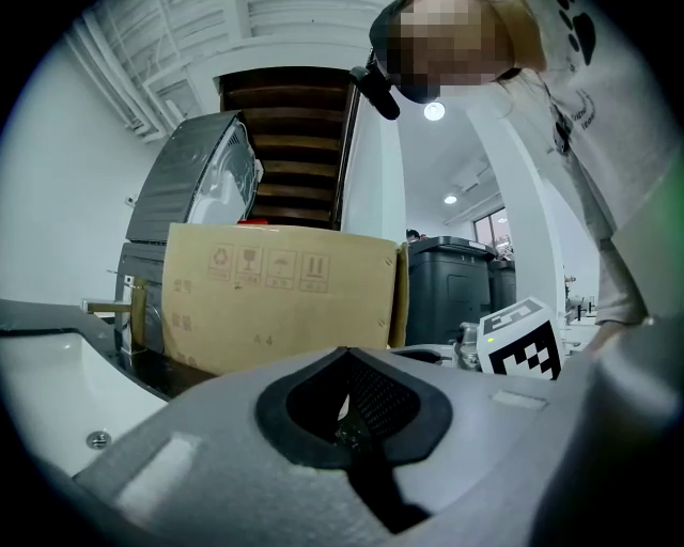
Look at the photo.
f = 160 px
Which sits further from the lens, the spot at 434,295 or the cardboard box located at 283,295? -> the spot at 434,295
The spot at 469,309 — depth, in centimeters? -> 63.9 cm
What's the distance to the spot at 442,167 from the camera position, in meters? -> 4.171 m
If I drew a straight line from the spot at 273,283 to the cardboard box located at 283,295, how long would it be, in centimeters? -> 2.8 cm
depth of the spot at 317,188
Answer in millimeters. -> 1699 mm
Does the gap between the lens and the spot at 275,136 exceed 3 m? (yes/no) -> no
